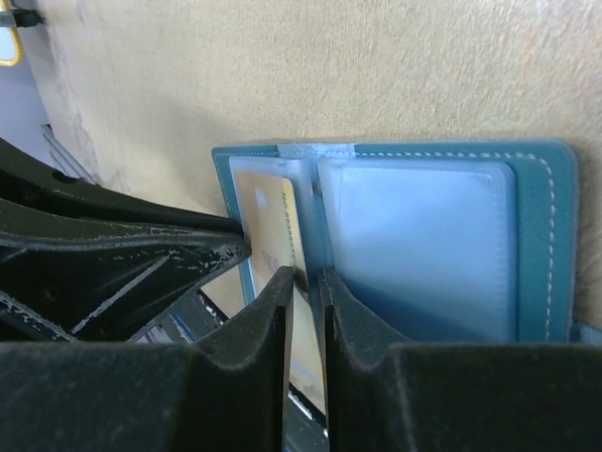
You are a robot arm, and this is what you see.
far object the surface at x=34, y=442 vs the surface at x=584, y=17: the surface at x=584, y=17
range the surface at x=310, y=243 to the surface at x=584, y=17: 3.9 inches
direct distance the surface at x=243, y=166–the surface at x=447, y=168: 3.7 inches
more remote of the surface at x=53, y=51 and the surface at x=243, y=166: the surface at x=53, y=51
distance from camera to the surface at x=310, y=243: 5.8 inches
